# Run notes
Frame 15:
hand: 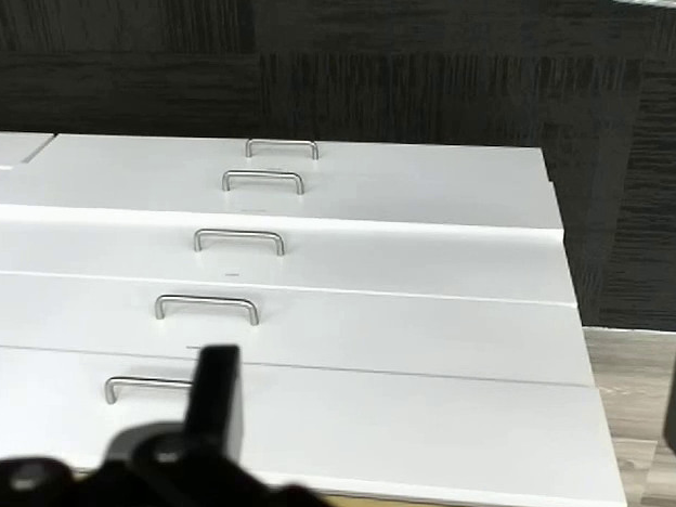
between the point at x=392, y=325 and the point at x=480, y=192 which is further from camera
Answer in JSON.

{"estimate": "point at x=480, y=192"}

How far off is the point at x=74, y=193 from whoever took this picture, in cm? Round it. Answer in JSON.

{"estimate_cm": 109}

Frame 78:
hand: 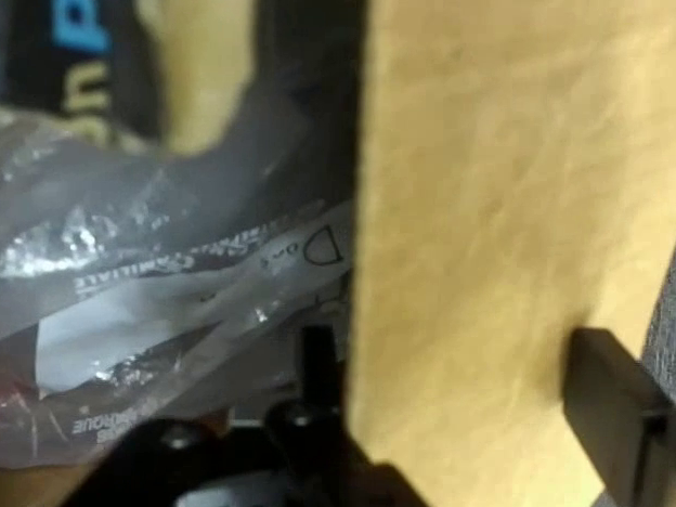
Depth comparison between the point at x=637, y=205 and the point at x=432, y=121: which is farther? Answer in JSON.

{"estimate": "point at x=637, y=205"}

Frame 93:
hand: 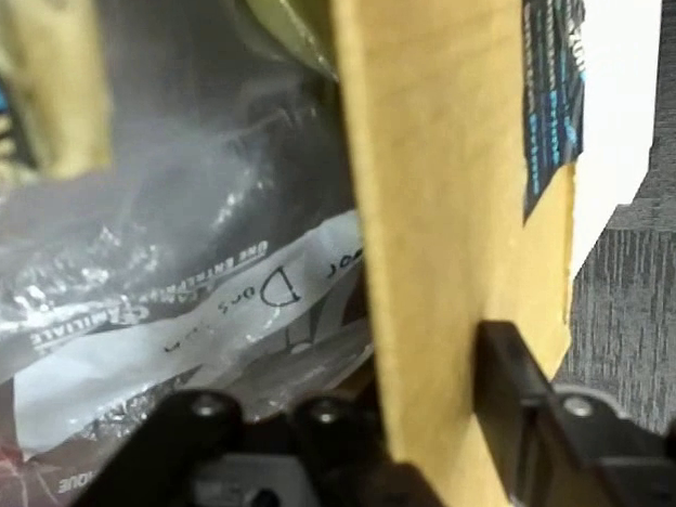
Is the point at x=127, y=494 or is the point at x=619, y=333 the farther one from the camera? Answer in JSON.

{"estimate": "point at x=619, y=333"}

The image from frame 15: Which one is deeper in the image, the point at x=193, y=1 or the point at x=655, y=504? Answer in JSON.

{"estimate": "point at x=655, y=504"}

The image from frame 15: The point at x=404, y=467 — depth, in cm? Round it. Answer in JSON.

{"estimate_cm": 63}

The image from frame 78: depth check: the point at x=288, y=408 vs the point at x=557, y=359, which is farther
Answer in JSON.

{"estimate": "point at x=557, y=359"}

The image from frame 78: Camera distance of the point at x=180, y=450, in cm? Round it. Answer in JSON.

{"estimate_cm": 11}

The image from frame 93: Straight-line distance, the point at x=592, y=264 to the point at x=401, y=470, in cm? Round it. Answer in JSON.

{"estimate_cm": 123}

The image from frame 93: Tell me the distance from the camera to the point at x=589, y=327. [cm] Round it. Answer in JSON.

{"estimate_cm": 131}

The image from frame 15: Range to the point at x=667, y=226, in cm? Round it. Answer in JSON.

{"estimate_cm": 138}

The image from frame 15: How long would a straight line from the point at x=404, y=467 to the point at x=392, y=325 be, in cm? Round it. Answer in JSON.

{"estimate_cm": 21}

